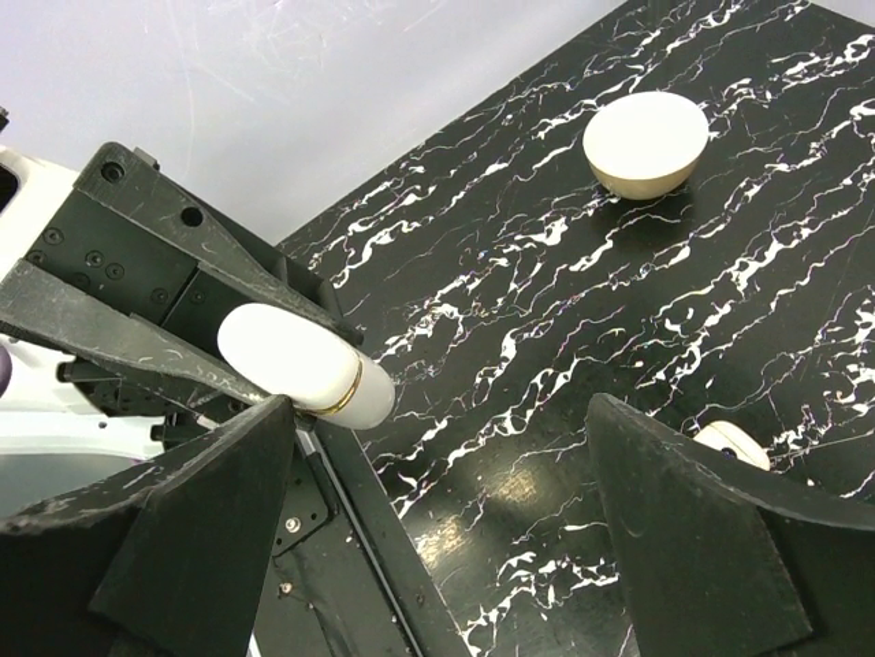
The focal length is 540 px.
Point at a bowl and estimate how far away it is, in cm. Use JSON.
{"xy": [645, 140], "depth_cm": 54.8}
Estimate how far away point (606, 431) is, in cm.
13.0
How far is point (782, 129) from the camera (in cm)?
54.9
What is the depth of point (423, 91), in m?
0.700
